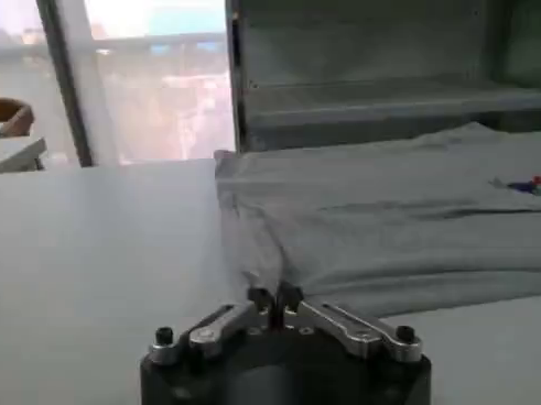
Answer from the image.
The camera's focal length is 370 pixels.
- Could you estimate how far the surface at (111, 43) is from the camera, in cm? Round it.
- 143 cm.
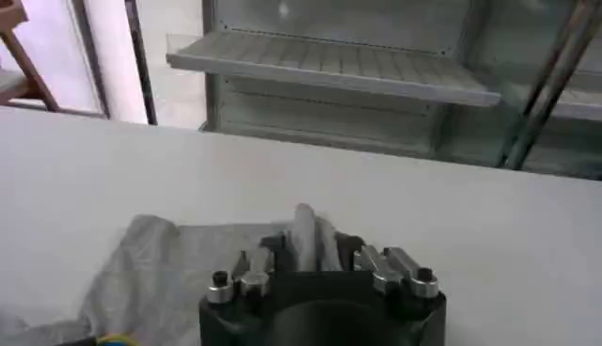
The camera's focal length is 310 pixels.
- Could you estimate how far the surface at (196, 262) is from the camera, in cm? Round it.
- 19 cm.
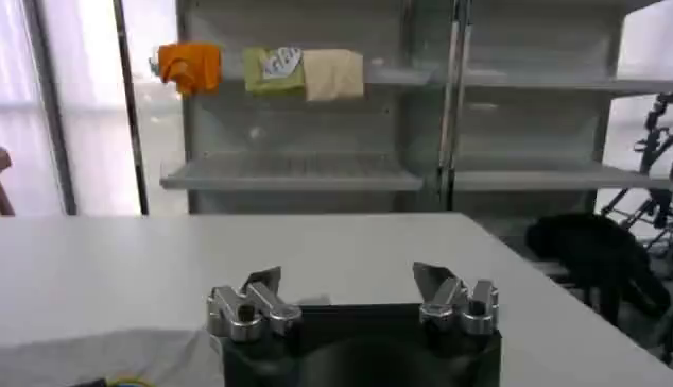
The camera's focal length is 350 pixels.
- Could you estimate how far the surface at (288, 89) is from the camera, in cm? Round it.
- 114 cm.
